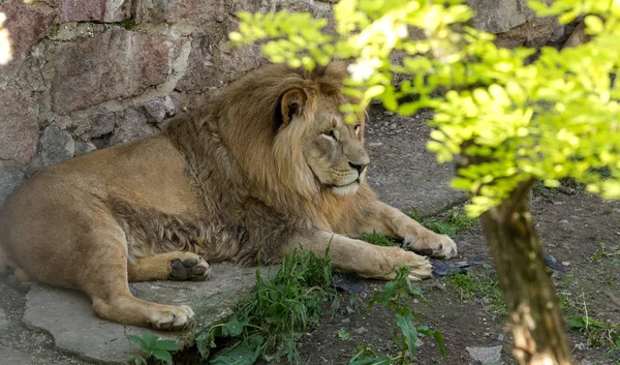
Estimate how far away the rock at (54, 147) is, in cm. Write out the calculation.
Opposite edges: (52, 123), (52, 163)
Physical size ≈ 21.7 cm
Size in pixels = 163 - 123 = 40 px
Focal length ≈ 1800 px
Depth = focal length × physical size / size in pixels = 1800 × 21.7 / 40 = 976.5 cm
